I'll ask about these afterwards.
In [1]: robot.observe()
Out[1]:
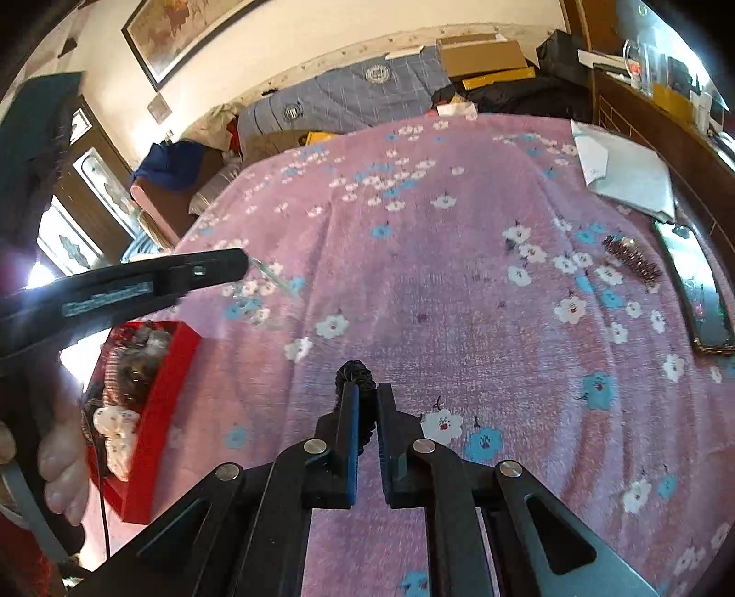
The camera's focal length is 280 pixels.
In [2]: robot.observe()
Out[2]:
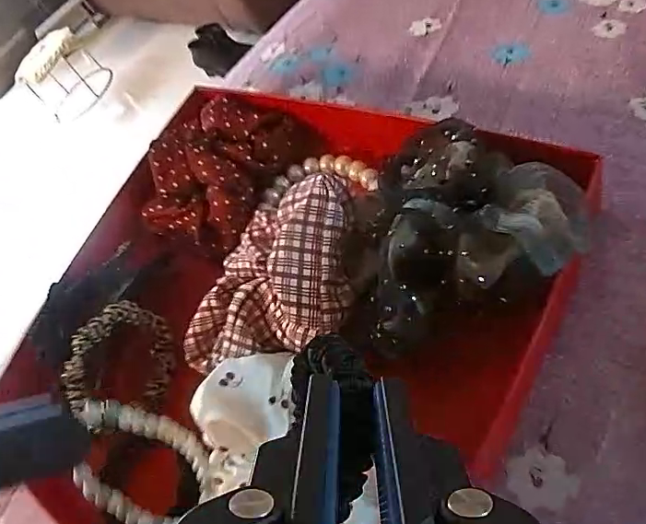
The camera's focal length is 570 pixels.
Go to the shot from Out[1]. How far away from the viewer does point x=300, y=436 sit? Its depth is about 186 mm.
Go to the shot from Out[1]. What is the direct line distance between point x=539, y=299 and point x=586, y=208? They're about 146 mm apart.
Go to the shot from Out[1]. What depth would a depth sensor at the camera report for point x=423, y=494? Looks like 65 mm.
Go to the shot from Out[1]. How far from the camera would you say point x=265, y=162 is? 575 mm.
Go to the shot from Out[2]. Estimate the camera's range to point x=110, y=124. Approximately 2053 mm.
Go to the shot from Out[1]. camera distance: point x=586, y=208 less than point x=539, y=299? no
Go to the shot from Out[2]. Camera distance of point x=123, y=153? Depth: 1898 mm.
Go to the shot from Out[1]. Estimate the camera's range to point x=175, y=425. 228 mm or so.
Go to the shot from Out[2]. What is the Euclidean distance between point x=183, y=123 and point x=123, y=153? Straight line: 1729 mm.
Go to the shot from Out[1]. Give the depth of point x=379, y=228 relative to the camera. The depth is 285 mm.
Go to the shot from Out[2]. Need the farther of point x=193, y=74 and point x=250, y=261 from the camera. Point x=193, y=74 is more distant.
